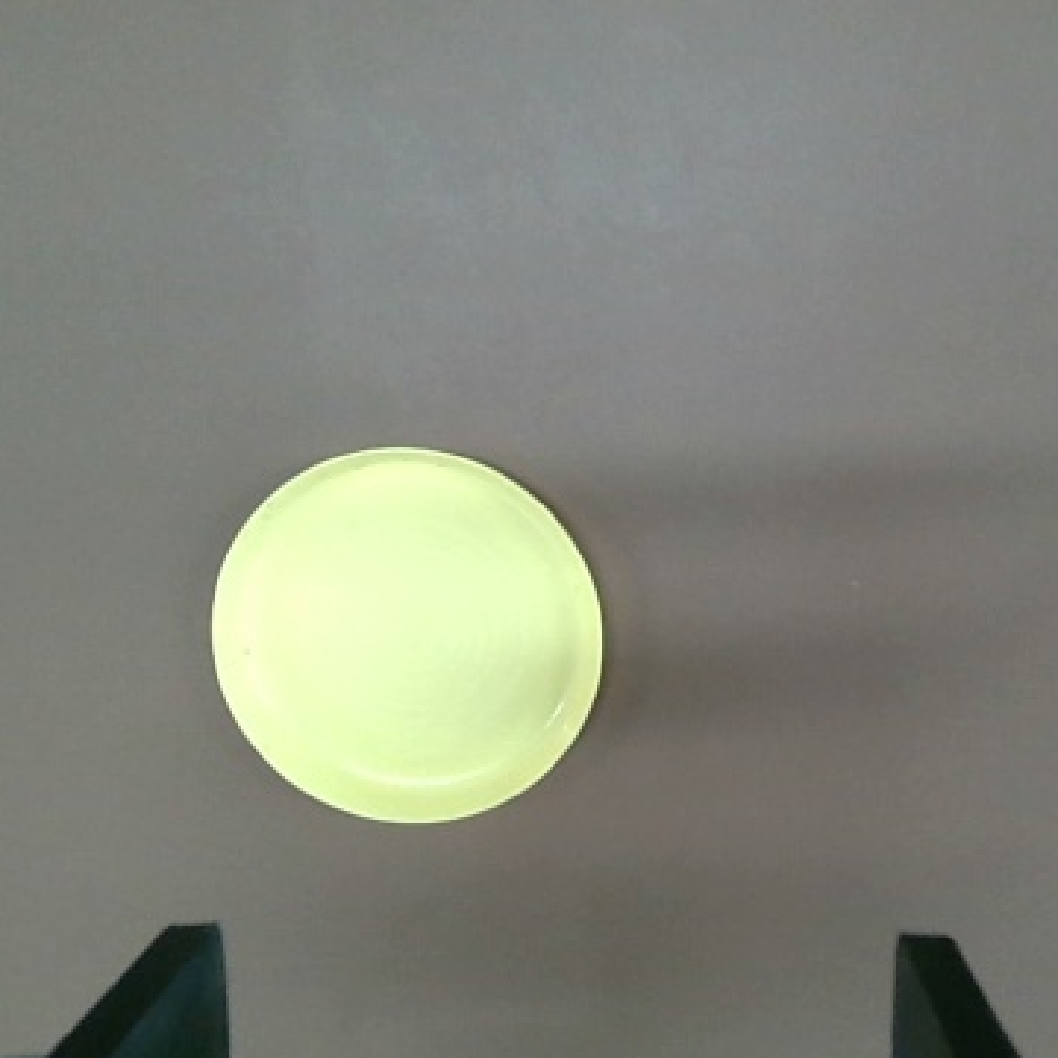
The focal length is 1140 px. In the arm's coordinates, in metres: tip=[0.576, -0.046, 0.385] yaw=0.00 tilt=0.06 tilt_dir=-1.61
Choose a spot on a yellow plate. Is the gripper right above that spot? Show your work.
Yellow plate: at (407, 603)
Where the gripper would land: (616, 527)
Gap right in the image: about -0.102 m
Gap up in the image: about -0.037 m
Image right, in the arm's axes = (cos(yaw), sin(yaw)) = (cos(0.00), sin(0.00)) = (1.000, 0.000)
Image up, in the arm's axes = (-sin(yaw), cos(yaw)) = (0.000, 1.000)
Move = gap right * image right + gap up * image up = -0.102 * (1.000, 0.000) + (-0.037) * (0.000, 1.000) = (-0.102, -0.037) m
Goal = tip + move = (0.576, -0.046) + (-0.102, -0.037) = (0.474, -0.083) m
Distance to move = sqrt((-0.102)^2 + (-0.037)^2) = 0.109 m
Lined up (within 0.02 m)? 0.109 >= 0.02, so no
